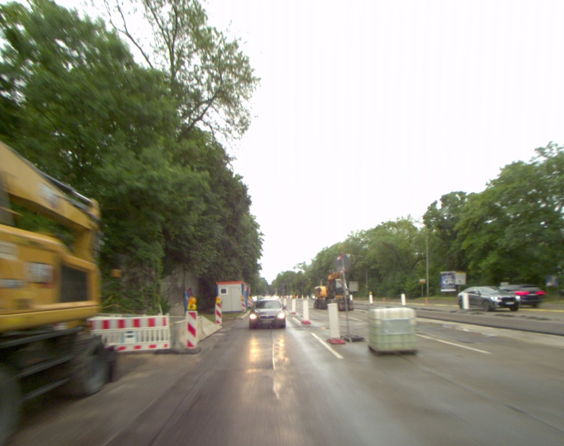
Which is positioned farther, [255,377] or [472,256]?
[472,256]

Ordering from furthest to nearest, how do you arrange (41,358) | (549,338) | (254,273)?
(254,273) > (549,338) > (41,358)

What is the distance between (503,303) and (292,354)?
1961 cm

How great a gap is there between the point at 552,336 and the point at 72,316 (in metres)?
14.3

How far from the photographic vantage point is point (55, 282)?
516 centimetres

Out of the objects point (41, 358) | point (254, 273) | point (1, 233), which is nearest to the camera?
point (41, 358)

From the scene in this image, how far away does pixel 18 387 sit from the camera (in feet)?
13.2

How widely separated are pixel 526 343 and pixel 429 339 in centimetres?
280

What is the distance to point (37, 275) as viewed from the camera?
4.46 m

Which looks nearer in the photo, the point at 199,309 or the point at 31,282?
the point at 31,282

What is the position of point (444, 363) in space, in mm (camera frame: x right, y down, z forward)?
(3829, 3283, 8387)

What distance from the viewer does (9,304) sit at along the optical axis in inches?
158

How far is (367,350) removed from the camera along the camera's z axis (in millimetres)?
10949

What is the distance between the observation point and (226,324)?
71.5 ft

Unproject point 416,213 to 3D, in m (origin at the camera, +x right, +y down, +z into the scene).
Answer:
(23.90, -1.19, 68.80)

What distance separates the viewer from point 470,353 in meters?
9.64

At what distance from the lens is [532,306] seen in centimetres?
2480

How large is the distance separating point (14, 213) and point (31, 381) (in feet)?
10.6

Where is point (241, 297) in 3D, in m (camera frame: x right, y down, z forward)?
(-3.66, 6.86, 33.28)

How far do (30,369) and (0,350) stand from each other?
0.46m

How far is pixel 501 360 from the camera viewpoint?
28.1 feet

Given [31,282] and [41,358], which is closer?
[31,282]

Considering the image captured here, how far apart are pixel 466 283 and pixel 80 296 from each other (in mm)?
49972
